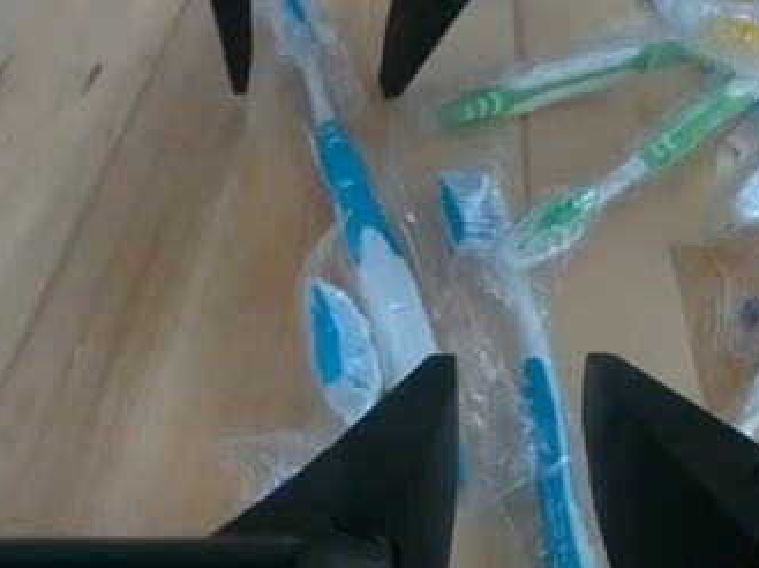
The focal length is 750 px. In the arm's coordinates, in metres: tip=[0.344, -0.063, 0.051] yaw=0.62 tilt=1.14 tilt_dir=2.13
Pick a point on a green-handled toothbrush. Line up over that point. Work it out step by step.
Green-handled toothbrush: pixel (547, 229)
Spot straight below the gripper: (471, 559)
Offset right in the picture ~ 0.018 m
Offset up in the picture ~ 0.080 m
Picture right, in the arm's axes = (cos(yaw), sin(yaw)) = (cos(0.62), sin(0.62)) = (0.814, 0.581)
Picture up, in the arm's axes = (-sin(yaw), cos(yaw)) = (-0.581, 0.814)
Move = offset right * picture right + offset up * picture up = 0.018 * (0.814, 0.581) + 0.080 * (-0.581, 0.814) = (-0.032, 0.076) m
New position = tip + move = (0.344, -0.063) + (-0.032, 0.076) = (0.312, 0.013) m
Length of the move = sqrt((-0.032)**2 + 0.076**2) = 0.082 m
Lined up before moving (within 0.02 m)? 0.082 >= 0.02, so no
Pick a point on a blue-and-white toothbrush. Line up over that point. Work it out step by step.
Blue-and-white toothbrush: pixel (471, 195)
Spot straight below the gripper: (471, 559)
Offset right in the picture ~ -0.002 m
Offset up in the picture ~ 0.097 m
Picture right, in the arm's axes = (cos(yaw), sin(yaw)) = (cos(0.62), sin(0.62)) = (0.814, 0.581)
Picture up, in the arm's axes = (-sin(yaw), cos(yaw)) = (-0.581, 0.814)
Move = offset right * picture right + offset up * picture up = -0.002 * (0.814, 0.581) + 0.097 * (-0.581, 0.814) = (-0.058, 0.078) m
New position = tip + move = (0.344, -0.063) + (-0.058, 0.078) = (0.286, 0.015) m
Length of the move = sqrt((-0.058)**2 + 0.078**2) = 0.097 m
Lined up before moving (within 0.02 m)? 0.097 >= 0.02, so no
